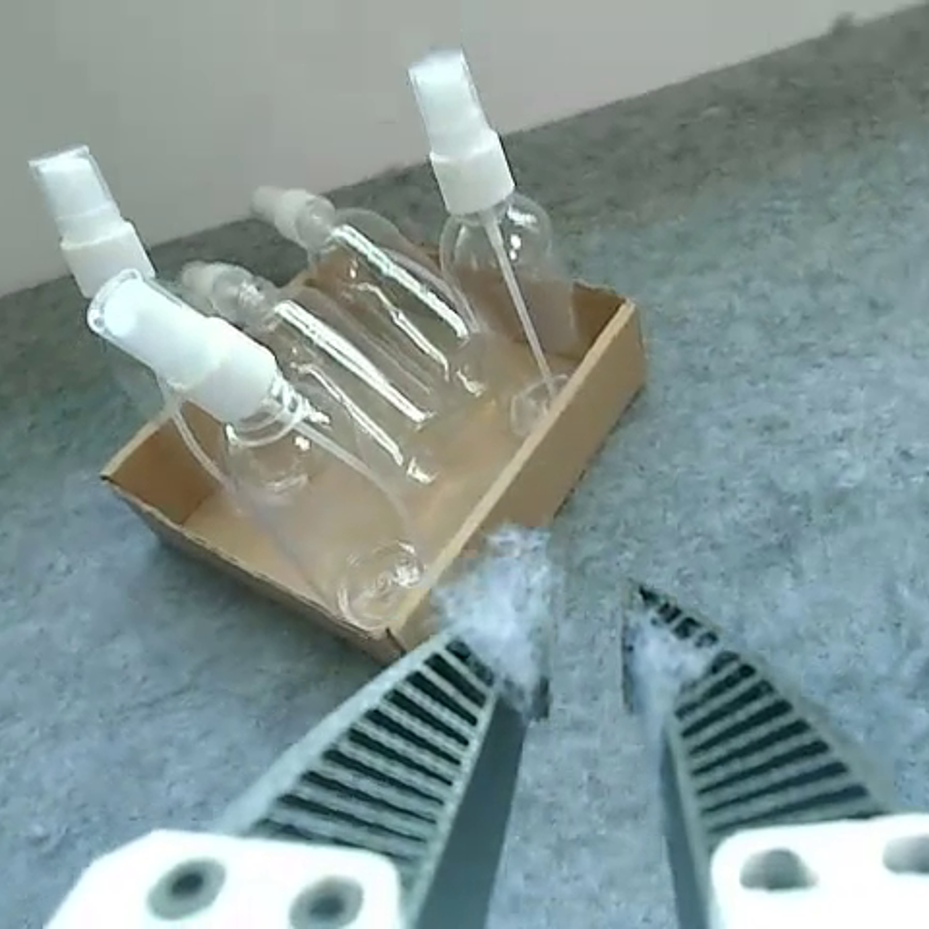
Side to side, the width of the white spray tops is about 1.9 cm.
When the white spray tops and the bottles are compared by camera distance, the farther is the bottles.
